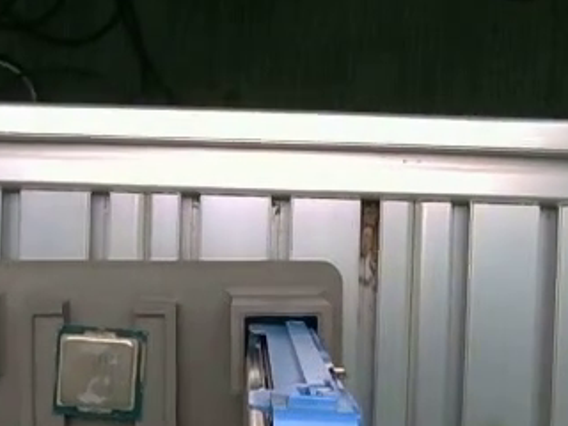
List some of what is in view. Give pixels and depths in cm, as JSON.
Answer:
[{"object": "processor chip", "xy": [98, 371], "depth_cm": 28.7}, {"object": "disk", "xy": [297, 382], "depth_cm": 17.4}]

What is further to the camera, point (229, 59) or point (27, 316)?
point (229, 59)

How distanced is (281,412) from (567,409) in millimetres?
217

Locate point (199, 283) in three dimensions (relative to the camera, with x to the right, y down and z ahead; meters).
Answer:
(-0.036, 0.030, 0.302)

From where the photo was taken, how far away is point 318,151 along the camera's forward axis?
1.034 ft

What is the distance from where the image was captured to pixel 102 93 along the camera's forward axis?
1.147 meters

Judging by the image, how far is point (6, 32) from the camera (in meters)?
1.148

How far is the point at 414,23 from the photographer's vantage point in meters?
1.168

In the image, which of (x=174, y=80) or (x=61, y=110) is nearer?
(x=61, y=110)

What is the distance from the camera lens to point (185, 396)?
0.298 metres

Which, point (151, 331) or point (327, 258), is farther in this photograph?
point (327, 258)

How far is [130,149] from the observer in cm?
31.2

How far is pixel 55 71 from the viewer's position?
1.147m

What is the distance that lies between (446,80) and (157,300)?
964 mm

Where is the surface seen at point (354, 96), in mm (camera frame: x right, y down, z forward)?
(114, -190, 1161)

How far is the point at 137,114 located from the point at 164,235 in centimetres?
5.5

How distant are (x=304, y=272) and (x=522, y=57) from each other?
0.992 meters

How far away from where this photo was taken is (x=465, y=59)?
1171 millimetres
